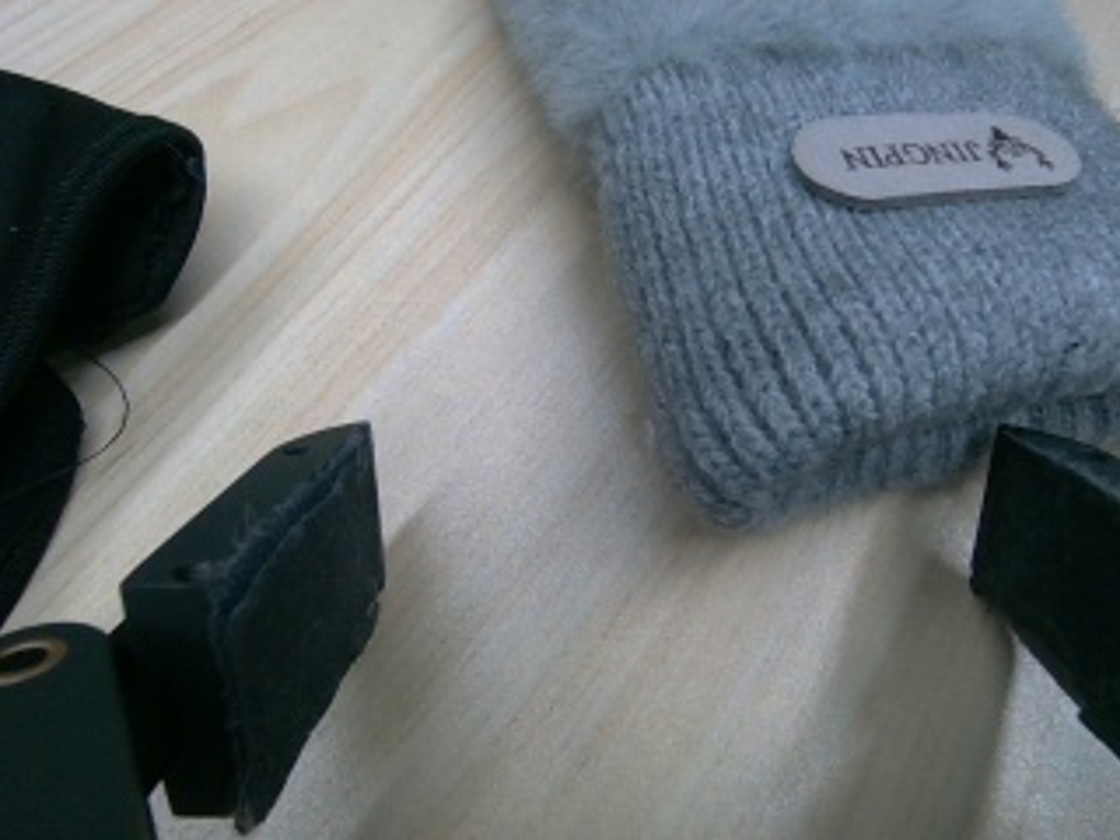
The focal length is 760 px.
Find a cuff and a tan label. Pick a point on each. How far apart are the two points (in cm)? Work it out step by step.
Cuff: pixel (925, 295), depth ≈ 8.8 cm
Tan label: pixel (936, 159), depth ≈ 9.7 cm
Difference across the image ≈ 2.0 cm
Depth difference = 9.7 - 8.8 = 0.9 cm
Distance = √(difference across the image² + depth difference²) = √(2.0² + 0.9²) = 2.2 cm
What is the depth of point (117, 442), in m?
0.113
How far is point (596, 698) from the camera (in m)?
0.097
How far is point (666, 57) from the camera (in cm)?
11.3
